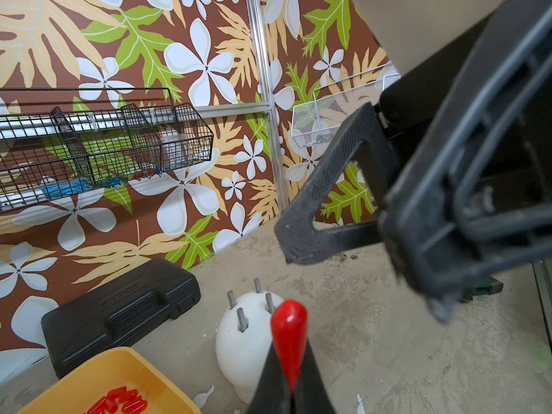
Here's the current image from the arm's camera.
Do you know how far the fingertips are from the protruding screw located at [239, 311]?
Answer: That's about 21.7 cm.
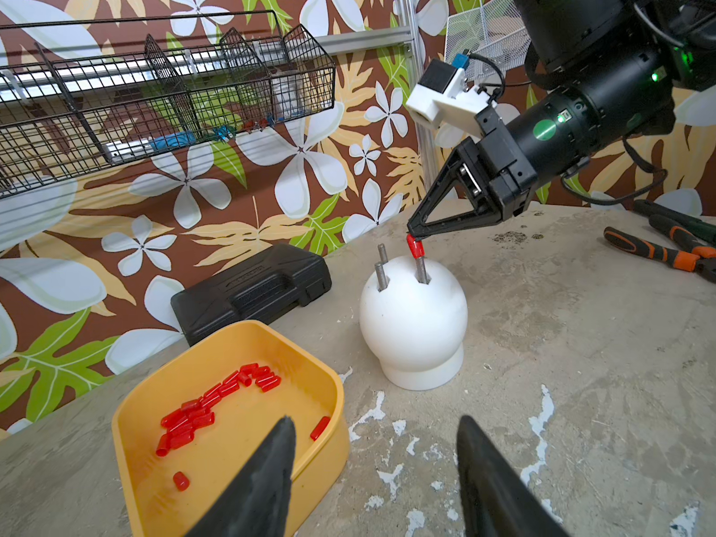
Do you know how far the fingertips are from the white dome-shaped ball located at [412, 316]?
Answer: That's about 18.6 cm.
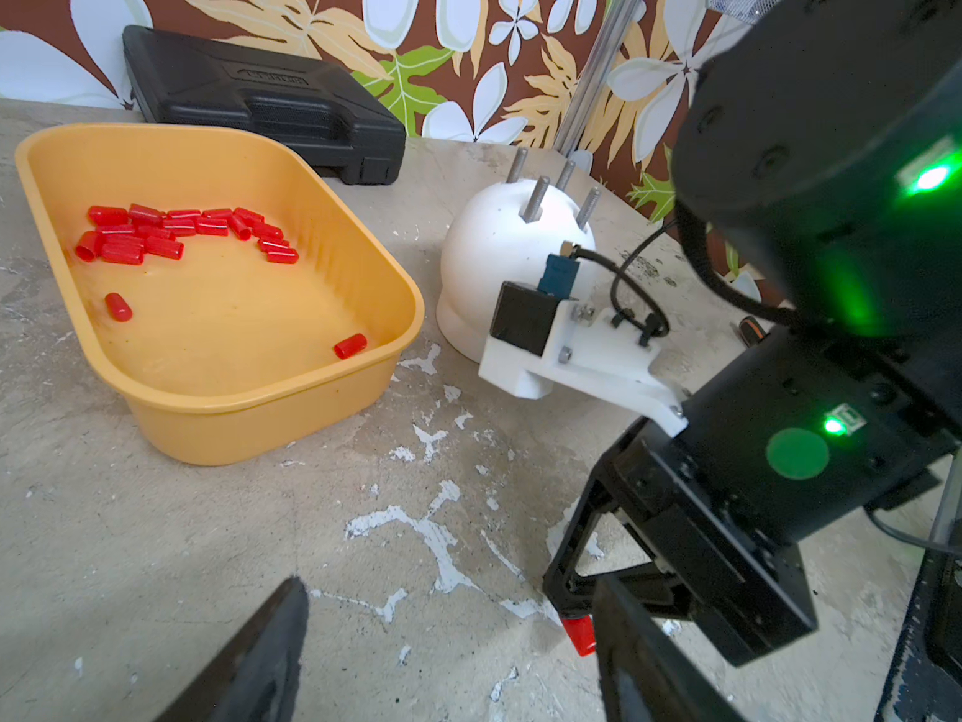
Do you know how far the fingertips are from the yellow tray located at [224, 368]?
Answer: That's about 21.8 cm.
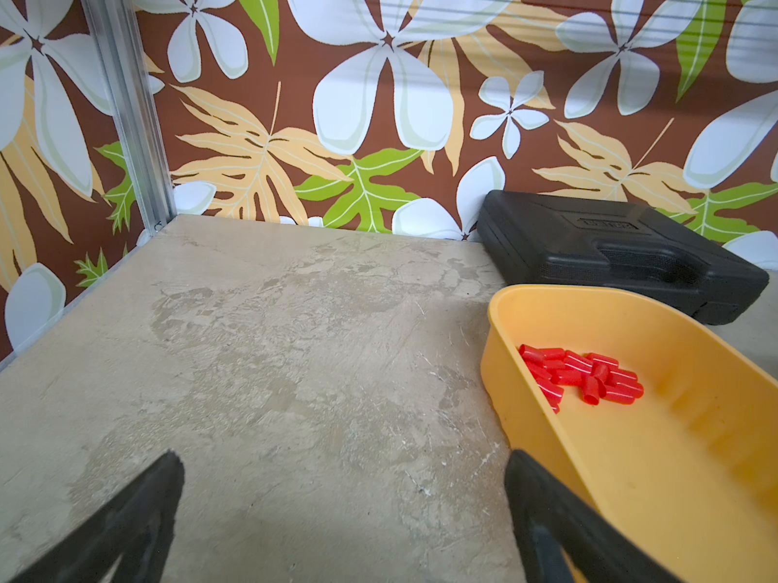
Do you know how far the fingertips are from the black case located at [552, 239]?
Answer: That's about 34.1 cm.
